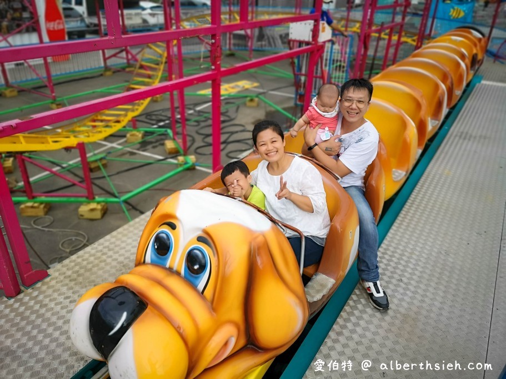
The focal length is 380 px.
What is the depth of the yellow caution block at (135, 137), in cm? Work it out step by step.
Edge pixels: (126, 137), (143, 137)
True size ≈ 27.9 cm
Size in pixels = 143 − 126 = 17 px
Distance from the camera = focal length × true size ÷ size in pixels = 380 × 27.9 ÷ 17 = 623.6 cm
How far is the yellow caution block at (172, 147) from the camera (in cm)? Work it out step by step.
Edge pixels: (164, 147), (177, 147)
True size ≈ 19.8 cm
Size in pixels = 177 − 164 = 13 px
Distance from the camera = focal length × true size ÷ size in pixels = 380 × 19.8 ÷ 13 = 578.8 cm
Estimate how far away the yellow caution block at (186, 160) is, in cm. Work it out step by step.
Edge pixels: (176, 160), (196, 160)
True size ≈ 26.6 cm
Size in pixels = 196 − 176 = 20 px
Distance from the camera = focal length × true size ÷ size in pixels = 380 × 26.6 ÷ 20 = 505.4 cm
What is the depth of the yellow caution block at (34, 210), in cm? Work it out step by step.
Edge pixels: (19, 209), (49, 209)
True size ≈ 32.8 cm
Size in pixels = 49 − 19 = 30 px
Distance from the camera = focal length × true size ÷ size in pixels = 380 × 32.8 ÷ 30 = 415.5 cm
